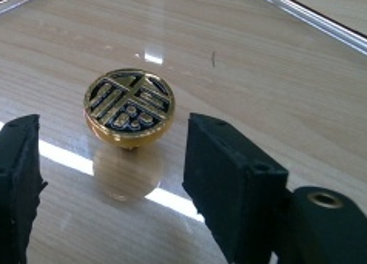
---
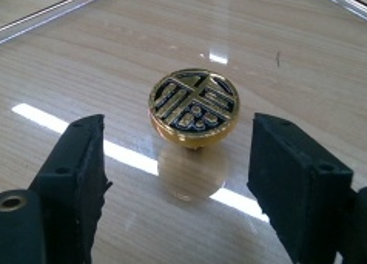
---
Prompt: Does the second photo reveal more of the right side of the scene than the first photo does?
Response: no

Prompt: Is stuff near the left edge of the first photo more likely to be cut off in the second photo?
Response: no

